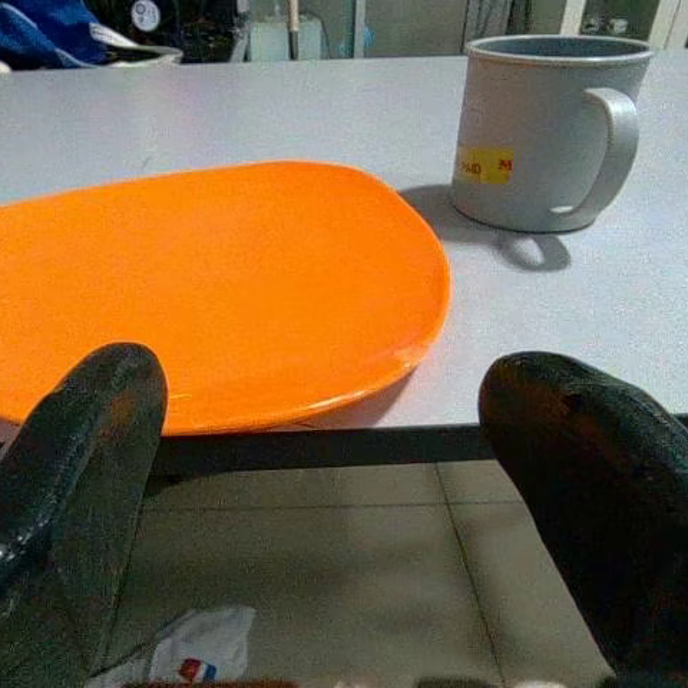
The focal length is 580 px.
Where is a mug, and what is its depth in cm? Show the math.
Location: (543, 129)
Opposite edges: (459, 122), (639, 142)
Size in the image = √((639 − 459)² + (142 − 122)²) = 181 px
Real size ≈ 8.4 cm
Depth = focal length × real size / size in the image = 580 × 8.4 / 181 = 26.9 cm
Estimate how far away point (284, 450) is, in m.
0.182
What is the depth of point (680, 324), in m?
0.223
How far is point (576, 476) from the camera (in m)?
0.075
